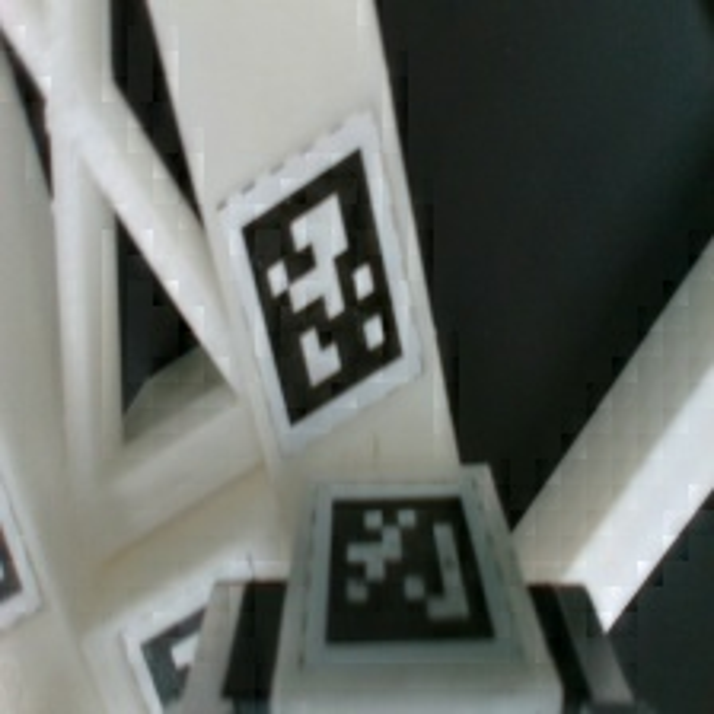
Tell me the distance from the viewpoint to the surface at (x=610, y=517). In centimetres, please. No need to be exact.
Roughly 16cm

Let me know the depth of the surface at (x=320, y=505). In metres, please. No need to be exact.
Roughly 0.08m

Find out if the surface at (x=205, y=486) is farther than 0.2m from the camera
No

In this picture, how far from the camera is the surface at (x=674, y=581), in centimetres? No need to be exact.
Roughly 21cm

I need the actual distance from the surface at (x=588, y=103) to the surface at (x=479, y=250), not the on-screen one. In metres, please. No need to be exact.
Roughly 0.05m

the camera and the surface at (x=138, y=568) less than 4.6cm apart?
No

